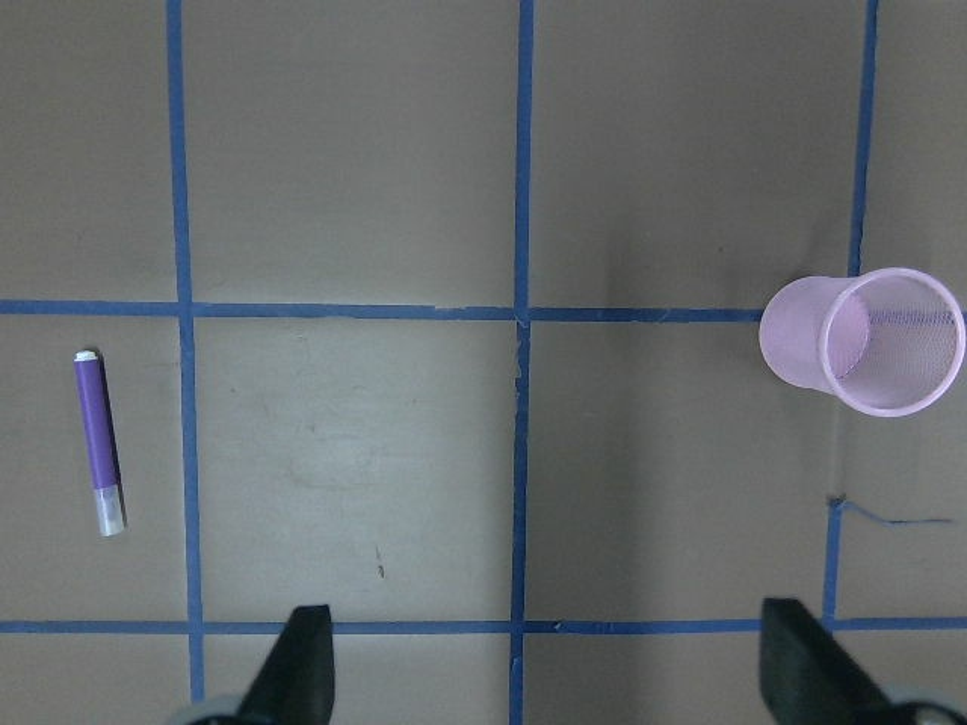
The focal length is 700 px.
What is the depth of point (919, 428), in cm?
51.5
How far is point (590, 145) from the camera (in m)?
0.489
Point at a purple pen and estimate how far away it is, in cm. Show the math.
Pixel: (88, 370)
Edge pixels: (85, 350), (114, 533)
Span in the image = sqrt((114 - 85)^2 + (533 - 350)^2) = 185 px
Actual span: about 13.9 cm
Distance = focal length * actual span / span in the image = 700 * 13.9 / 185 = 52.6 cm
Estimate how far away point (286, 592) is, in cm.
53.3
